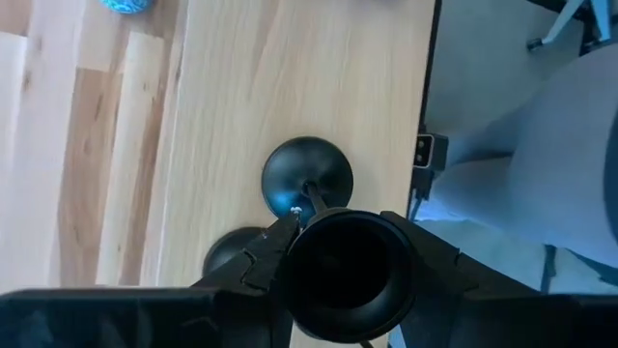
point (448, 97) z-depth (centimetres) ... 146.1
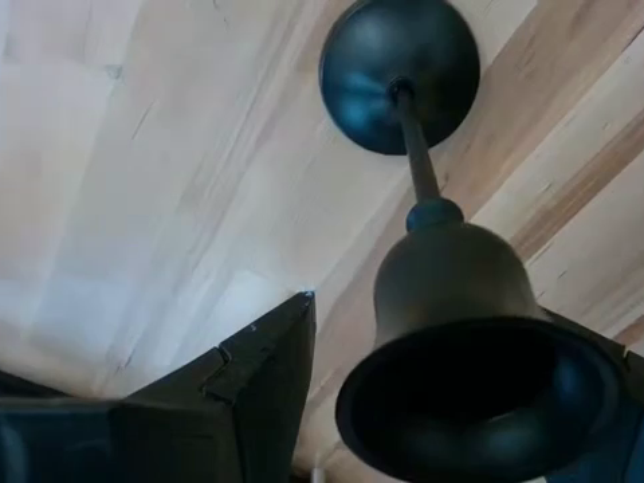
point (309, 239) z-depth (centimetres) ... 24.0
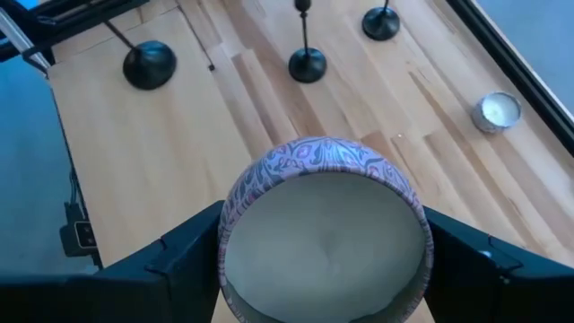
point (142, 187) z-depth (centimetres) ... 33.8
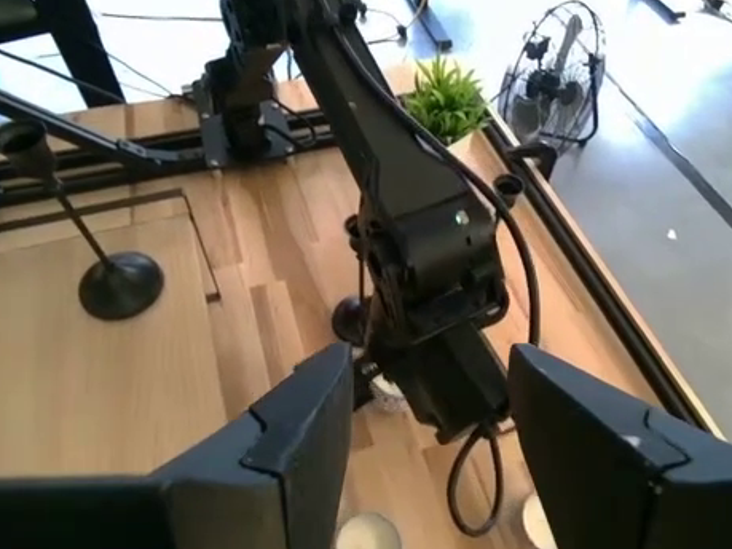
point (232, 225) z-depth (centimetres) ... 70.9
